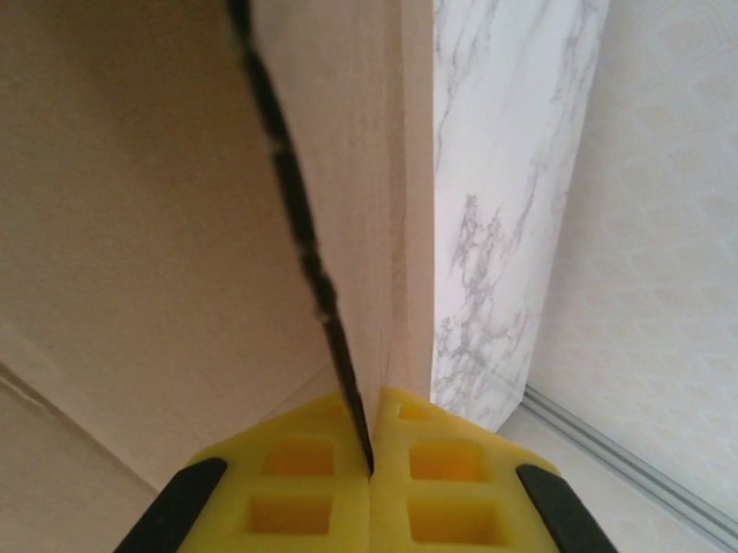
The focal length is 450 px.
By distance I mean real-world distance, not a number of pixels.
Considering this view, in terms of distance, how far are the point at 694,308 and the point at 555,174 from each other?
0.215 m

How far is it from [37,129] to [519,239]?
1.244 ft

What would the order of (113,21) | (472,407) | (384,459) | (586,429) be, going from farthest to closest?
(586,429)
(472,407)
(113,21)
(384,459)

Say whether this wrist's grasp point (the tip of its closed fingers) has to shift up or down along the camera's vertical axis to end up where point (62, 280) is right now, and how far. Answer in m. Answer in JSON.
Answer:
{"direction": "up", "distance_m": 0.028}

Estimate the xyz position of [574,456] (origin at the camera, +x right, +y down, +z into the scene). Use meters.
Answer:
(0.351, 0.308, 0.757)

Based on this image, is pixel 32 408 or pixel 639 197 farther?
pixel 639 197

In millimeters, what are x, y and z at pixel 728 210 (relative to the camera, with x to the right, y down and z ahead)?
(306, -55, 379)

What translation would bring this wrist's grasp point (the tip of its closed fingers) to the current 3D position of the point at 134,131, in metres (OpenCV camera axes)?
(-0.075, -0.075, 0.047)

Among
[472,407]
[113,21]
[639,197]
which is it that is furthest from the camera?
[472,407]

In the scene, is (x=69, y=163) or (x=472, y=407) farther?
(x=472, y=407)

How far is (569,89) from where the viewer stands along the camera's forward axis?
1.161 ft

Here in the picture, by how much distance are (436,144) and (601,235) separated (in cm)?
32.1

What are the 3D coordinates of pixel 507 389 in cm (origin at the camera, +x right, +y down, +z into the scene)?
(21.1, 17.4, 67.7)

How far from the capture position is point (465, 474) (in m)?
0.071

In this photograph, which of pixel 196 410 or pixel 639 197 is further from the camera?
pixel 639 197

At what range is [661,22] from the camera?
333 mm

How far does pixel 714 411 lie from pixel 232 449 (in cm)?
65.0

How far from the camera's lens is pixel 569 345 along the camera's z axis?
663mm

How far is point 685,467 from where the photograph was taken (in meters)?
0.640

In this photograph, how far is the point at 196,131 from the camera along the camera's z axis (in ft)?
0.501

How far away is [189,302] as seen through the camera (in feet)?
0.603

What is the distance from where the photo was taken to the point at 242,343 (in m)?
0.211

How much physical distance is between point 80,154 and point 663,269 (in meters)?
0.511

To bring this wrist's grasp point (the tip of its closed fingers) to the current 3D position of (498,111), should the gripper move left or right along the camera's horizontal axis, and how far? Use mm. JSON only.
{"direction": "right", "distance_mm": 85}

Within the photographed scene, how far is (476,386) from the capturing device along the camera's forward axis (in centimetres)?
54.8

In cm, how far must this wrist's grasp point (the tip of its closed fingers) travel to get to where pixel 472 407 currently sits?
52.2
